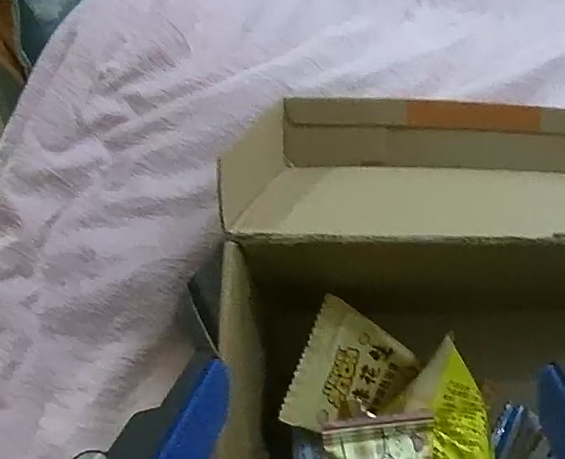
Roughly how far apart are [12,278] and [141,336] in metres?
0.100

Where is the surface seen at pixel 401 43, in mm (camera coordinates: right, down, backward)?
(131, -215, -544)

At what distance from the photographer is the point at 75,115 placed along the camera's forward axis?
361 millimetres

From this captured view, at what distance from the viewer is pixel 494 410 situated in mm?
238

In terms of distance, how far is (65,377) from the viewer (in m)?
0.295

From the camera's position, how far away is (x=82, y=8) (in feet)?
1.255

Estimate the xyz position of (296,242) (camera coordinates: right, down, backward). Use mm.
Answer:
(5, 5, -182)

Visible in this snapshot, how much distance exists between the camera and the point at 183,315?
0.311m

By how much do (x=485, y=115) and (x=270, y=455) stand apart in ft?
0.858

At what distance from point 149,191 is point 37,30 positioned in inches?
6.58

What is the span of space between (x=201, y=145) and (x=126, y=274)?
12.4 cm

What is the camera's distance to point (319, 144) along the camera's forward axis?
345 mm

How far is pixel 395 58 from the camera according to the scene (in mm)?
513

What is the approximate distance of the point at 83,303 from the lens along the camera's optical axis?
322 mm

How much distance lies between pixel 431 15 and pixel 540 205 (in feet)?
1.650

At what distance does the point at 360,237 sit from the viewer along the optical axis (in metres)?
0.179

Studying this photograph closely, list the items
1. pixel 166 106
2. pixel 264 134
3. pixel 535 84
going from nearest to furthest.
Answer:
pixel 264 134 < pixel 166 106 < pixel 535 84

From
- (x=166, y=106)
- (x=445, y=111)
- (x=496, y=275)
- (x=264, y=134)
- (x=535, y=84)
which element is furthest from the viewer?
(x=535, y=84)

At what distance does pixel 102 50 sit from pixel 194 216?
0.531ft

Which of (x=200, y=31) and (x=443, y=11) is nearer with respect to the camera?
(x=200, y=31)

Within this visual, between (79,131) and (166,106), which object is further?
(166,106)

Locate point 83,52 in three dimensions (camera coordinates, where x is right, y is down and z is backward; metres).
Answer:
(-0.165, -0.138, -0.367)

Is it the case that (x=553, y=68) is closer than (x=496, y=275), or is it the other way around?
(x=496, y=275)
